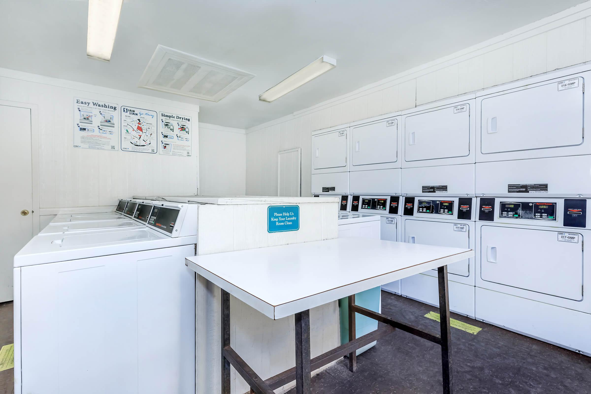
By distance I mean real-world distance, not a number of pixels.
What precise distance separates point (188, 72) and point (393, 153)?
2.44m

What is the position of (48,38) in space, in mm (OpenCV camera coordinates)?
(-2392, -1535, 2623)

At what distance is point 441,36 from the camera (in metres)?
2.61

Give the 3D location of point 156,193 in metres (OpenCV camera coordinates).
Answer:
(-2.19, -0.05, 4.26)

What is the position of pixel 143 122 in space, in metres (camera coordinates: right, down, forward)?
(-2.29, -1.13, 4.07)

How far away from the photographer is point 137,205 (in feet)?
7.78

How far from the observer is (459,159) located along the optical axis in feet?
8.50

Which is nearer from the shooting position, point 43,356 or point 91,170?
point 43,356

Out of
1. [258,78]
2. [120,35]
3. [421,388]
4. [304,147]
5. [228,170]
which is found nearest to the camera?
[421,388]

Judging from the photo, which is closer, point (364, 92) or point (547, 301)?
point (547, 301)

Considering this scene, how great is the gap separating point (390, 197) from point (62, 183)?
13.6 ft

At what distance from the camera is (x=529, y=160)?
2.18 meters

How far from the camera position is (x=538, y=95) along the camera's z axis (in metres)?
2.13

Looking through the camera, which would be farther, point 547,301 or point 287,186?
point 287,186

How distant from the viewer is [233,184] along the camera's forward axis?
20.0ft

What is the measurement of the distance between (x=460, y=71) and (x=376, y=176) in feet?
4.57

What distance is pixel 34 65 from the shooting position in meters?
3.13

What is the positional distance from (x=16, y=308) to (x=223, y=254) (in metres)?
0.76

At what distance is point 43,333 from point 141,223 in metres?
0.98

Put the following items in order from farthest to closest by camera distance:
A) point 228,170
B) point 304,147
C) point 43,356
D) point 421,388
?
point 228,170 > point 304,147 > point 421,388 > point 43,356

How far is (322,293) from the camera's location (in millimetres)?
808

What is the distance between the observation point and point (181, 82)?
3104 mm

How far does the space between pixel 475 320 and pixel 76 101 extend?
529cm
